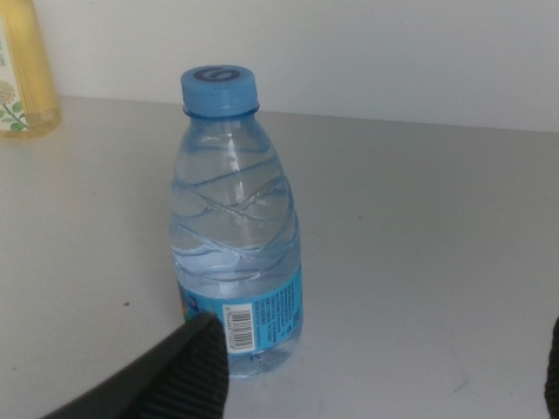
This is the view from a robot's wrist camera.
Operator: Judging by the image, how wide do you think the blue cap at column 219, row 92 is?
(A) 1.5 centimeters
(B) 2.9 centimeters
Robot: (B)
